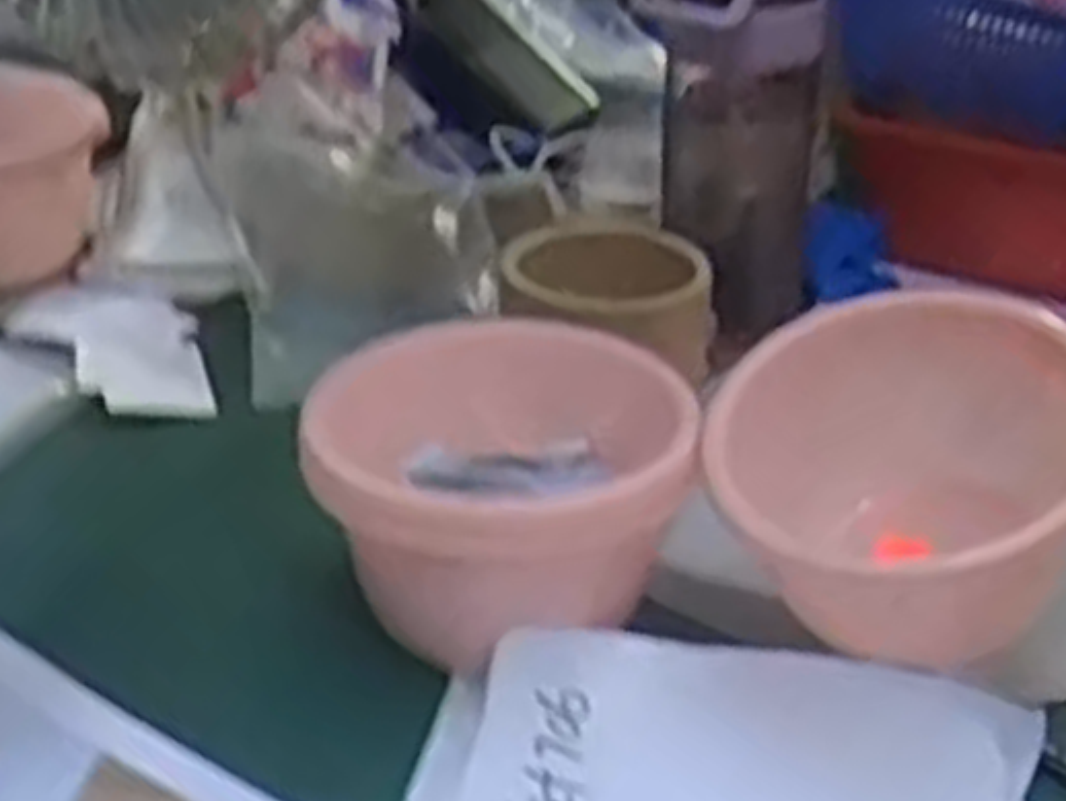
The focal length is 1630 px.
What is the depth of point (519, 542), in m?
0.599
